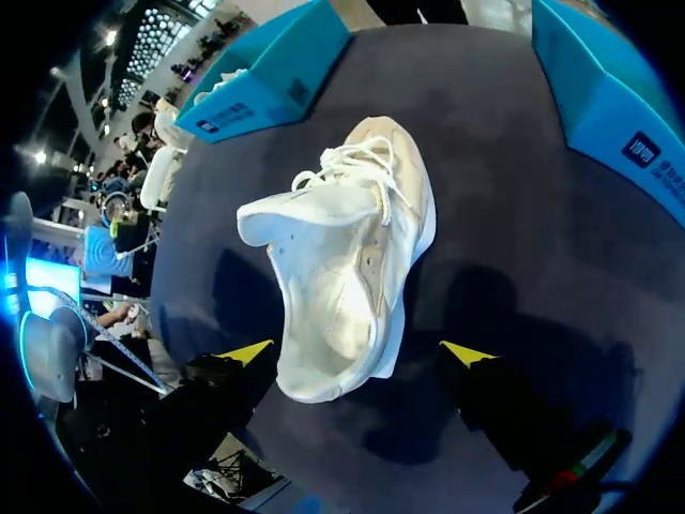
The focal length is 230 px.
The camera is separated from the spot at (505, 258) by 19cm.
Along the optical axis, the spot at (176, 163) lies beyond the spot at (523, 154) by 89cm.
Measured from the camera, the closer of the spot at (402, 135) and the spot at (390, 96) is the spot at (402, 135).
Measured point to point, the spot at (515, 123) and the spot at (390, 96) are 18cm apart.
Measured from the camera, the spot at (515, 123) is 19cm away.
The spot at (426, 231) appears at a camera distance of 21cm.
